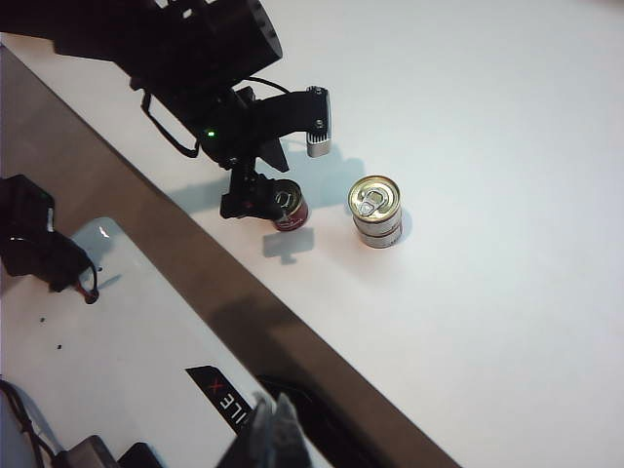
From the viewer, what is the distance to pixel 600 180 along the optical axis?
1.614ft

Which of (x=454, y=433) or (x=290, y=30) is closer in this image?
(x=454, y=433)

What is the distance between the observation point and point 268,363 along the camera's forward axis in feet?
4.123

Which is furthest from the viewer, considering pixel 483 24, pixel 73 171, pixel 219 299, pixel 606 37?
pixel 73 171

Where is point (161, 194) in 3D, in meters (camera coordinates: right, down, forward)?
(-0.221, -0.054, 0.630)

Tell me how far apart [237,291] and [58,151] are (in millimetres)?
1041

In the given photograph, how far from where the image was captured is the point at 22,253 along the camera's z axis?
493mm

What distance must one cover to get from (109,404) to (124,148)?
0.367 m

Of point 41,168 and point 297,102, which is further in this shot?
point 41,168

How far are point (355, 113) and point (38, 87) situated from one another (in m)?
1.986

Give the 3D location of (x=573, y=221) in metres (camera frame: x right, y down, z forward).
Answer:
(0.275, -0.012, 0.478)

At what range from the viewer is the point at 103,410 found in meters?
0.493

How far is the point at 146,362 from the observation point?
509 mm

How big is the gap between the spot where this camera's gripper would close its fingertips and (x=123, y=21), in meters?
0.310

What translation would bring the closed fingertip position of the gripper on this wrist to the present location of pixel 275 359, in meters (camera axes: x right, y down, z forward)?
(-0.110, 0.322, 1.161)

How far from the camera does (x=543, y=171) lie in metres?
0.512

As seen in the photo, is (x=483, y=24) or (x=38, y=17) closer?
(x=38, y=17)

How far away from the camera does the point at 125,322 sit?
53.8 centimetres

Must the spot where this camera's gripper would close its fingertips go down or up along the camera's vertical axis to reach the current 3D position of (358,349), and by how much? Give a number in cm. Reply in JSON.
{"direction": "down", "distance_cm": 8.5}

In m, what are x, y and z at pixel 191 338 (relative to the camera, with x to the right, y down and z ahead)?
(-0.145, 0.122, 0.512)

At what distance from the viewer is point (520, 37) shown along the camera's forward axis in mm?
606

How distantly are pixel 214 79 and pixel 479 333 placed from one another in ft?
1.130

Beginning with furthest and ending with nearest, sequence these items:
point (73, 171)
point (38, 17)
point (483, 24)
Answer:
point (73, 171) > point (483, 24) > point (38, 17)

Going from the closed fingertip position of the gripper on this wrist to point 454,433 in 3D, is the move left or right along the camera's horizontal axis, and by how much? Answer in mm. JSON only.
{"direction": "right", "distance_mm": 136}

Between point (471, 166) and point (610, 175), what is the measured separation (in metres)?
0.146

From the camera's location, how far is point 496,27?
62.4 centimetres

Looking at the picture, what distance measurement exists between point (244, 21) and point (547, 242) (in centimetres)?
37.1
